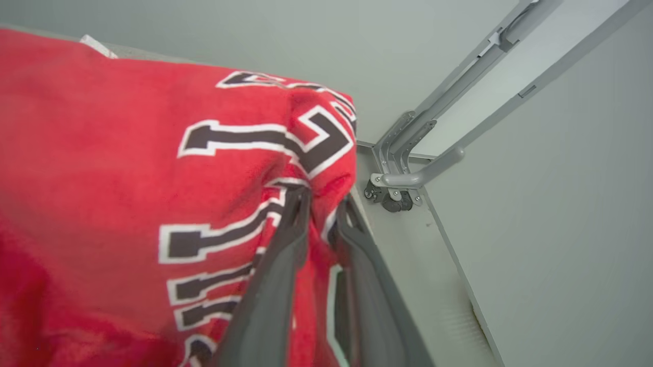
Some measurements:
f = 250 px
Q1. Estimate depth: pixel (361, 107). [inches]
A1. Roughly 28.3 in from the viewpoint.

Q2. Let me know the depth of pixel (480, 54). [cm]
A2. Its depth is about 63.9 cm.

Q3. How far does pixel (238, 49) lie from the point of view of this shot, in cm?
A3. I'd say 51.0 cm.

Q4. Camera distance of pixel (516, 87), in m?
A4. 0.613 m from the camera.

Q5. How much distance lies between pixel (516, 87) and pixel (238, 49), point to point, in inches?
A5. It's about 26.1 in.

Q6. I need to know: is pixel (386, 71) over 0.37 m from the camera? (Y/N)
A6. Y

